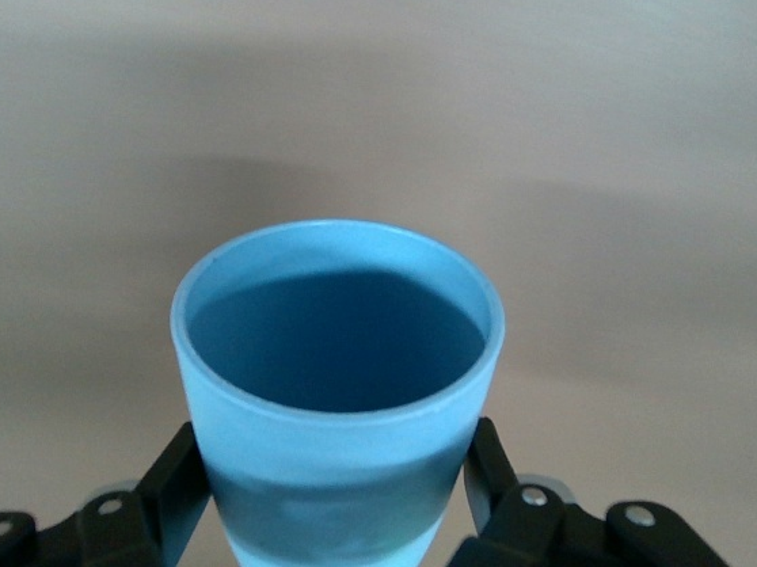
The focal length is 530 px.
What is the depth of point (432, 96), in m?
0.27
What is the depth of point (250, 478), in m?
0.12
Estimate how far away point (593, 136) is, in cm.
26.6
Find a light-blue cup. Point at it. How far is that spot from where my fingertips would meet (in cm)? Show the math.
Where the fingertips would meet: pixel (337, 434), depth ≈ 16.4 cm
Light-blue cup: pixel (339, 342), depth ≈ 17.9 cm
Forward = object depth - fingertip depth = 17.9 - 16.4 = 1.5 cm
Right of the fingertips ≈ 0.0 cm
Down from the fingertips ≈ -2.6 cm
Straight-line distance = √(forward² + right² + down²) = √(1.5² + 0.0² + (-2.6)²) = 3.0 cm
